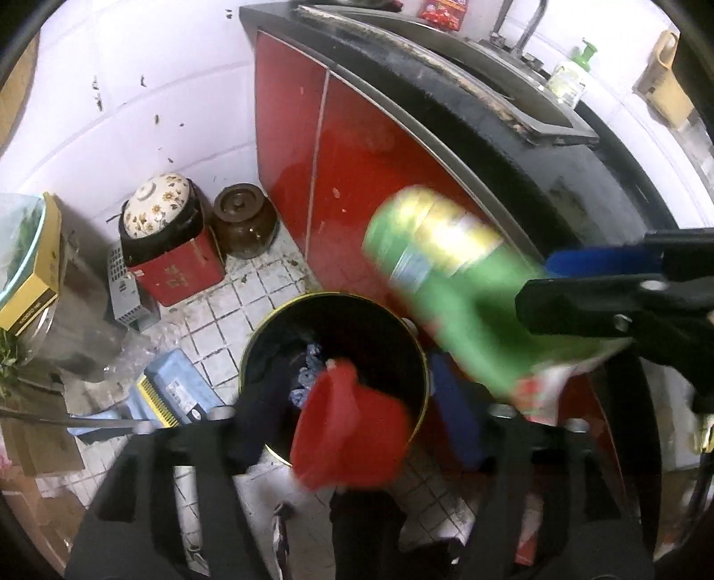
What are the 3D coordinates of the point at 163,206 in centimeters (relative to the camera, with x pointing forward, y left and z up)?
(54.0, 49.0, 20.8)

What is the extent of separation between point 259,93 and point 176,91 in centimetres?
23.1

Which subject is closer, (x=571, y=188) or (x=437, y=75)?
(x=571, y=188)

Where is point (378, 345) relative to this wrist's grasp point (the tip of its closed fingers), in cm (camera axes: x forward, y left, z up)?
(31.7, -3.5, -5.9)

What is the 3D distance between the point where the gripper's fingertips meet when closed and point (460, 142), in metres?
0.165

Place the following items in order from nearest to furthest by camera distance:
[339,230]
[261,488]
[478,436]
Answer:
[478,436]
[339,230]
[261,488]

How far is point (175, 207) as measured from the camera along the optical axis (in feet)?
1.835

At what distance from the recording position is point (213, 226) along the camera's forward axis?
2.447 ft

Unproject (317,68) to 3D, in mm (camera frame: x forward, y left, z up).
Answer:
(310, 60, 334)

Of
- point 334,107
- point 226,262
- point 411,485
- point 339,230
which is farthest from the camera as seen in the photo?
point 226,262

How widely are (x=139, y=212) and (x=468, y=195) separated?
732mm

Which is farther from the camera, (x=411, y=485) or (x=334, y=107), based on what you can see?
(x=411, y=485)

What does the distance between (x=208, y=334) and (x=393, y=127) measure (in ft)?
2.605

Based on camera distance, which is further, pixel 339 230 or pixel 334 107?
pixel 339 230

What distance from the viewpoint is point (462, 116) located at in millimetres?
156

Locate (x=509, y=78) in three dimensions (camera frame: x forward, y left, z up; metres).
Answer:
(0.352, -0.298, 0.413)

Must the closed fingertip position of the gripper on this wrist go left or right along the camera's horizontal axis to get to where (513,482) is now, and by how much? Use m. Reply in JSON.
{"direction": "right", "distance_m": 0.036}

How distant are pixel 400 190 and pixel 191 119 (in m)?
0.664

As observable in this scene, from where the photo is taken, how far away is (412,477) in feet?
2.283

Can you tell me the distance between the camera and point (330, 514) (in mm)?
491

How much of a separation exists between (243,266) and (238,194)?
0.251 metres

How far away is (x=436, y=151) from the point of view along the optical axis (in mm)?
220

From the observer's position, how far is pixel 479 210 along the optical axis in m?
0.215

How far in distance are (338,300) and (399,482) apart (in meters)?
0.674

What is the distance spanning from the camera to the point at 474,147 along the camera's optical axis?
16.0 centimetres

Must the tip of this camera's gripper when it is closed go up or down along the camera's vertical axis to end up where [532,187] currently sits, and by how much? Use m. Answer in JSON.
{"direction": "up", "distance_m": 0.099}

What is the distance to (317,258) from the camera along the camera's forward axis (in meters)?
0.695
